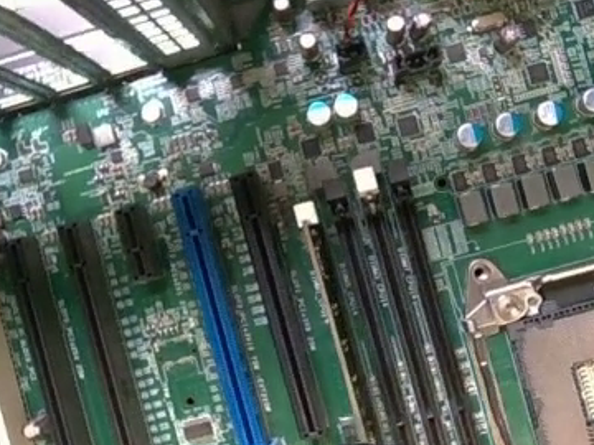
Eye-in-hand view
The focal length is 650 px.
> What is the true 3D distance from pixel (449,53) to the ram at (325,307)?
A. 5.2 centimetres
B. 9.4 centimetres
B
> distance from camera to pixel (32,220)?
A. 43.0 centimetres
B. 23.1 centimetres
C. 80.2 centimetres
B
> Range to the ram at (325,307)?
A. 21.4 centimetres
B. 37.3 centimetres
A
> At what distance from the camera does pixel (474,389) appear?
A. 4.4 centimetres
B. 9.7 centimetres
C. 21.4 centimetres
D. 47.0 centimetres
C
> From this vantage point, how far off is pixel (449,53)?
A. 21.6 centimetres
B. 8.4 centimetres
C. 13.4 centimetres
A
> I want to know how far pixel (99,45) is from the camera.
A. 72.5 centimetres
B. 46.9 centimetres
C. 19.6 centimetres
D. 30.3 centimetres
C
